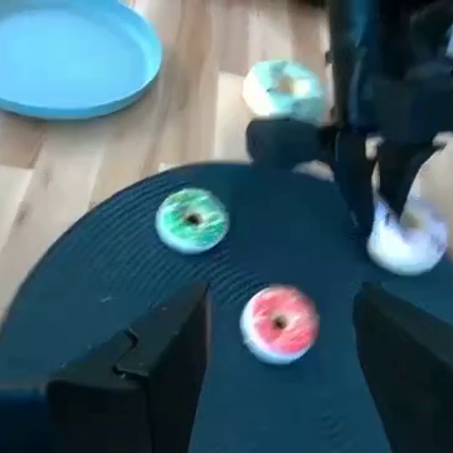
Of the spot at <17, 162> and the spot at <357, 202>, the spot at <17, 162> is lower.
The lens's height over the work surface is 0.258 meters.
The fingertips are 0.164 meters off the work surface.
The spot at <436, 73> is 0.150 meters above the work surface.
